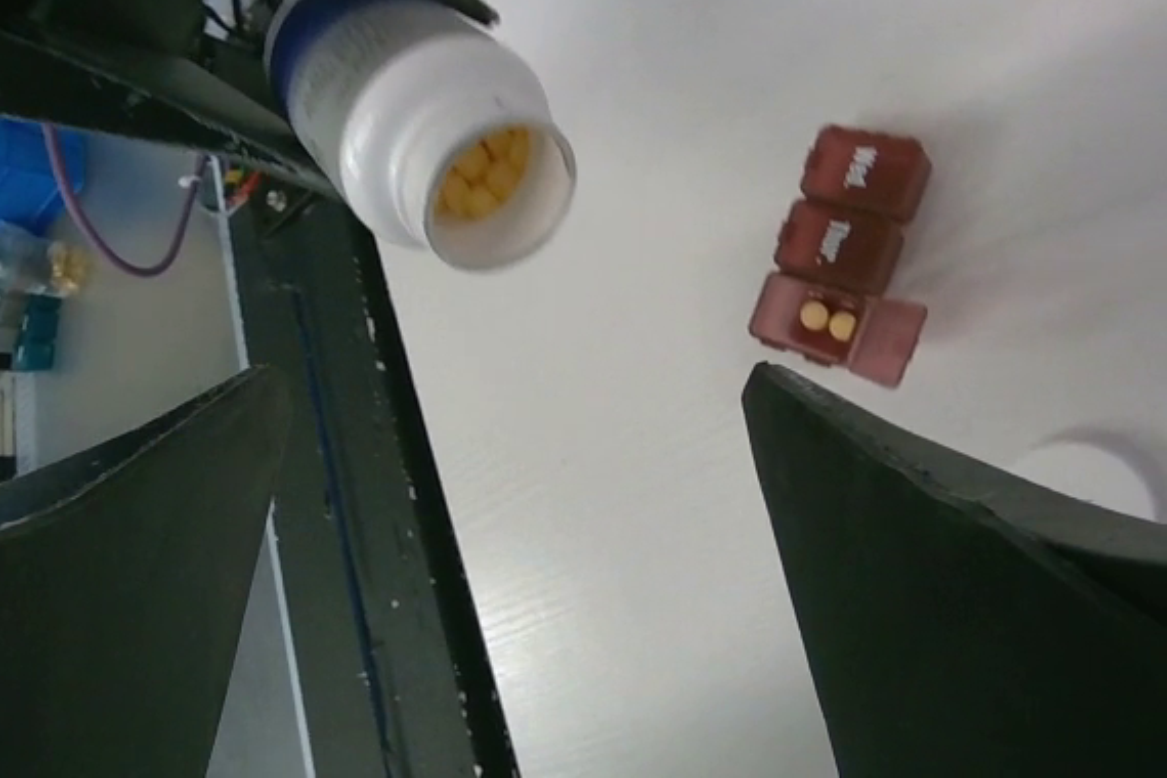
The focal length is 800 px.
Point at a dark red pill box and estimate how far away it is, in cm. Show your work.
Location: (860, 168)
Edge pixels: (810, 153), (927, 186)
Size in the image = √((927 − 810)² + (186 − 153)²) = 122 px
Actual size ≈ 4.2 cm
Distance = focal length × actual size ÷ size in the image = 800 × 4.2 ÷ 122 = 27.5 cm
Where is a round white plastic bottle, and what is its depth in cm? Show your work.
Location: (418, 113)
Edge pixels: (333, 183), (511, 52)
Size in the image = √((511 − 333)² + (183 − 52)²) = 221 px
Actual size ≈ 4.7 cm
Distance = focal length × actual size ÷ size in the image = 800 × 4.7 ÷ 221 = 17.0 cm
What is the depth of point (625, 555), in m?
0.34
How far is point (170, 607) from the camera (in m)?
0.10
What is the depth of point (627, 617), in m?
0.34
